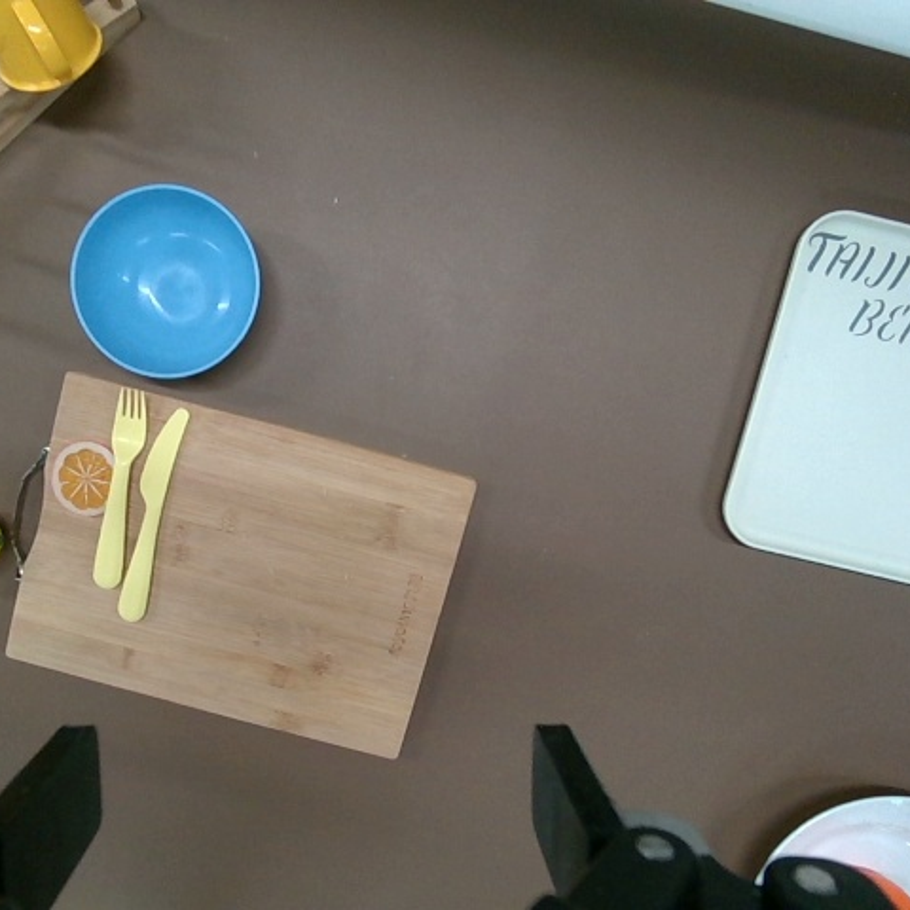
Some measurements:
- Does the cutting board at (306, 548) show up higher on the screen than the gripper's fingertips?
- yes
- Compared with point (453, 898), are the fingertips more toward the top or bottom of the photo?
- top
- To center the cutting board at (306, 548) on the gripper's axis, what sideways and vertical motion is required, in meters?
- left by 0.036 m / down by 0.041 m
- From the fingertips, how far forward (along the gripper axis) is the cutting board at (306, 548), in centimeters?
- 41.1 cm
